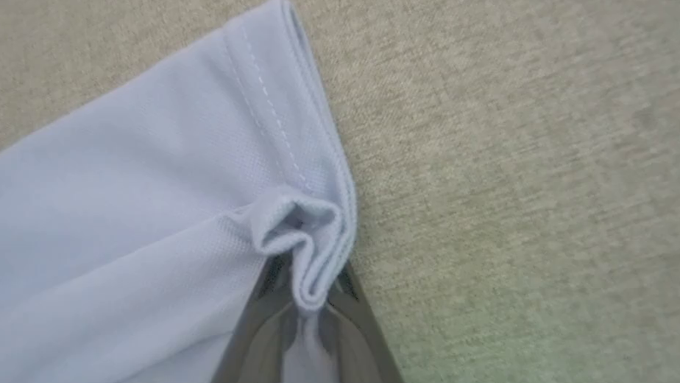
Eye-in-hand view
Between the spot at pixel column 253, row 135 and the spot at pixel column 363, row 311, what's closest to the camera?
Of the spot at pixel column 253, row 135 and the spot at pixel column 363, row 311, the shallower in depth is the spot at pixel column 363, row 311.

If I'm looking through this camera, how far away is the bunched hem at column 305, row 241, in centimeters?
The bunched hem at column 305, row 241 appears at a camera distance of 8.8 cm.

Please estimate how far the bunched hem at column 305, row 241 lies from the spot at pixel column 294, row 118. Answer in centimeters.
The estimated distance from the spot at pixel column 294, row 118 to the bunched hem at column 305, row 241 is 3.3 cm.

